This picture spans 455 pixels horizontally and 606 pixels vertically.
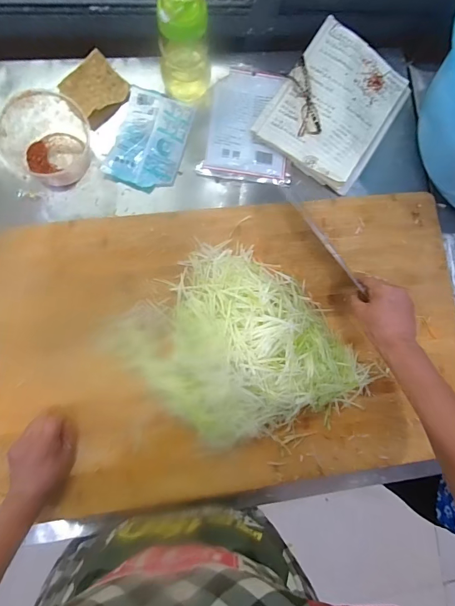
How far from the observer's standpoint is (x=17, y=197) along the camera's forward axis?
609mm

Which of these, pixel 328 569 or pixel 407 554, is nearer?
pixel 407 554

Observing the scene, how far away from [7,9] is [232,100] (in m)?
0.404

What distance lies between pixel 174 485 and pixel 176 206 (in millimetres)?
469

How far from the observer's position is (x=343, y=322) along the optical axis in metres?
0.602

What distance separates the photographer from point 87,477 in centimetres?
53.8

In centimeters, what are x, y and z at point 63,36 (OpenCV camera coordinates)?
(-28.3, -46.0, 61.5)

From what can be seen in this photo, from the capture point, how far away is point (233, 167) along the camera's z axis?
0.644 meters

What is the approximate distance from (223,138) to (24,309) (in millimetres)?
448

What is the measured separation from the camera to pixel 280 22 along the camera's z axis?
64.8 cm

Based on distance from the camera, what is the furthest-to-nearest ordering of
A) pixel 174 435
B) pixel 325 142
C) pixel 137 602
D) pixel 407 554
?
pixel 407 554
pixel 325 142
pixel 174 435
pixel 137 602

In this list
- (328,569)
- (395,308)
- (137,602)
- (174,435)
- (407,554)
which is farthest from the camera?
(328,569)

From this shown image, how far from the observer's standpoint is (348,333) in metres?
0.601

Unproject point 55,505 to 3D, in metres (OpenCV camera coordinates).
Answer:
(-0.254, 0.299, 0.527)

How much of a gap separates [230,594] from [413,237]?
1.954 feet

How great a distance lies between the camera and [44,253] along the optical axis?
1.887 ft

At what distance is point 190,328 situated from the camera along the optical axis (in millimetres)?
550

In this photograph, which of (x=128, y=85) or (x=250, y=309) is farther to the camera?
(x=128, y=85)

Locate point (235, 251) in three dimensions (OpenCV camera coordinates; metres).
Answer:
(0.013, -0.086, 0.598)

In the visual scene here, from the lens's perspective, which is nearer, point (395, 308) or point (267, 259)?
point (395, 308)

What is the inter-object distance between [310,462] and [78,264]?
493 mm

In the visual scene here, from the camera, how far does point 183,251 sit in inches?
23.39

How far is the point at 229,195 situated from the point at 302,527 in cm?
135.1
